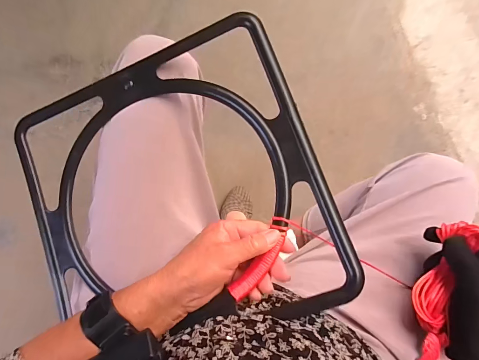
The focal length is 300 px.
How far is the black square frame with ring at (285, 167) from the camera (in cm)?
33.8
